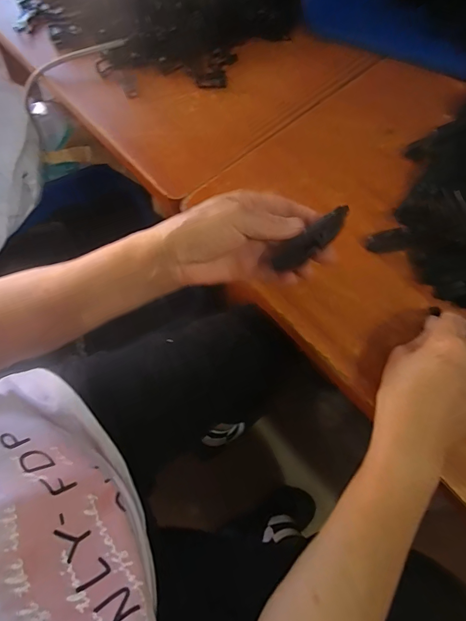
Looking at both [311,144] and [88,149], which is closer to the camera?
[311,144]

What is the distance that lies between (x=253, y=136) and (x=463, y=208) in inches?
9.88

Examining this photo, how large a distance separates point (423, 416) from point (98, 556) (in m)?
0.249

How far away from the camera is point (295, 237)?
31.4 cm

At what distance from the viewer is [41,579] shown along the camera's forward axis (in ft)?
0.761

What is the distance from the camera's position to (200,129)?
44.1 cm

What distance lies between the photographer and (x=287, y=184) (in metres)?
0.413

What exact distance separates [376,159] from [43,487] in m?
0.449

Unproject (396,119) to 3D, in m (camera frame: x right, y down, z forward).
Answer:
(0.207, -0.244, 0.445)

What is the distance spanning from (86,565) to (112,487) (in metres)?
0.055

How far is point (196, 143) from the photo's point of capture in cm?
43.2

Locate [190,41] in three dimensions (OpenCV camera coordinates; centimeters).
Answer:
(-5.6, -35.8, 46.5)

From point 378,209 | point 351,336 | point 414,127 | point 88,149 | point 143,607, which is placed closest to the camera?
point 143,607

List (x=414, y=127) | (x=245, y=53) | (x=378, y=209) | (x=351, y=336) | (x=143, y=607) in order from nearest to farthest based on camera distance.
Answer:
(x=143, y=607)
(x=351, y=336)
(x=378, y=209)
(x=414, y=127)
(x=245, y=53)

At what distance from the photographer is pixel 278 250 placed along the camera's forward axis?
0.323 m

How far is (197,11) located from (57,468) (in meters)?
0.540

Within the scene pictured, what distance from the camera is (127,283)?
0.308 meters

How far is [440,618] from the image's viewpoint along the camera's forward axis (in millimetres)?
355

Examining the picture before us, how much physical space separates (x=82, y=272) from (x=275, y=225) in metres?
0.169

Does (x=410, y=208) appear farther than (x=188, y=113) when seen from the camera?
No

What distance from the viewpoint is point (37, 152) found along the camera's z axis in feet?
2.254

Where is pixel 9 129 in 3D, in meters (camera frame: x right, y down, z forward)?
(-0.389, -0.317, 0.630)

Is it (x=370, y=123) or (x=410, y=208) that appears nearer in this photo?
(x=410, y=208)
